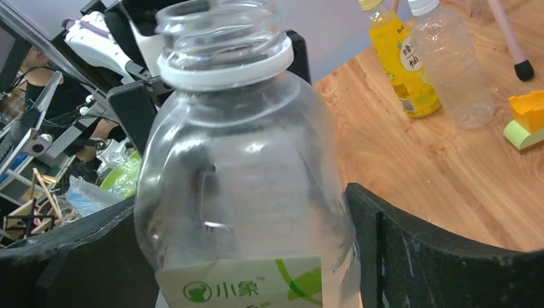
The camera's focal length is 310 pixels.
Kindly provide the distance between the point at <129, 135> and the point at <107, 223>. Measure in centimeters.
9.7
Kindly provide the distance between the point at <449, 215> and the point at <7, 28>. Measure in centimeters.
84.8
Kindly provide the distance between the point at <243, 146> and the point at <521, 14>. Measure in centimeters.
67.0
